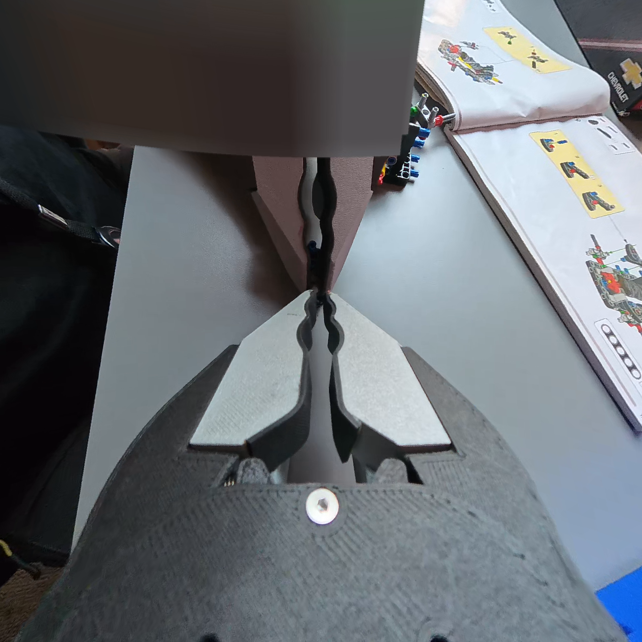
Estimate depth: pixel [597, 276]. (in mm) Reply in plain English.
The camera sees pixel [597, 276] at a depth of 204 millimeters.
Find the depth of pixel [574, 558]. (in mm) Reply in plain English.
From where the picture was taken, pixel [574, 558] is about 141 millimeters away.
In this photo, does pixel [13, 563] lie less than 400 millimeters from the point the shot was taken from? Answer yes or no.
Yes.
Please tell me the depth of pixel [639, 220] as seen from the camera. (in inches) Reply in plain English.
Looking through the camera, pixel [639, 220] is about 9.2 inches away.
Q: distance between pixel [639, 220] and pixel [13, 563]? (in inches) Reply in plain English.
Straight-line distance, pixel [639, 220] to pixel [13, 563]: 23.2 inches.
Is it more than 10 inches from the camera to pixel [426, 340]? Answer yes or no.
No.
